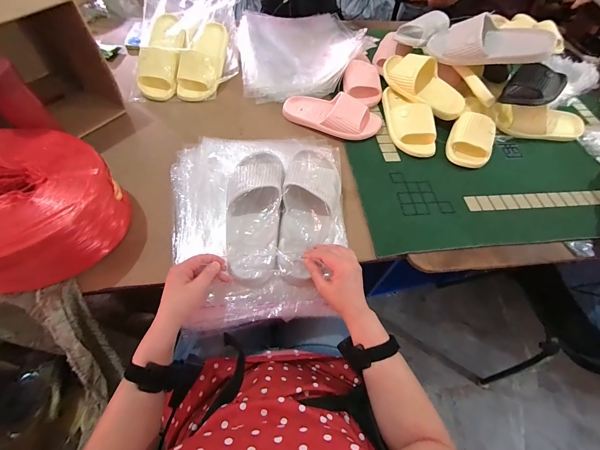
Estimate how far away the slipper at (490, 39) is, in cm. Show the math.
Opposite edges: (427, 41), (557, 38)
Actual span across the line of sight ≈ 32.1 cm
Span in the image = sqrt((557 - 427)^2 + (41 - 38)^2) = 130 px
Focal length ≈ 290 px
Distance = focal length * actual span / span in the image = 290 * 32.1 / 130 = 71.6 cm
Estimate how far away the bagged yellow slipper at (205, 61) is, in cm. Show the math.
Opposite edges: (208, 22), (195, 101)
Actual span across the line of sight ≈ 21.9 cm
Span in the image = sqrt((208 - 195)^2 + (101 - 22)^2) = 80 px
Distance = focal length * actual span / span in the image = 290 * 21.9 / 80 = 79.4 cm
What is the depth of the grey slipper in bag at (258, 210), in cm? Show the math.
Opposite edges: (259, 152), (246, 283)
Actual span across the line of sight ≈ 25.3 cm
Span in the image = sqrt((259 - 246)^2 + (283 - 152)^2) = 132 px
Distance = focal length * actual span / span in the image = 290 * 25.3 / 132 = 55.6 cm
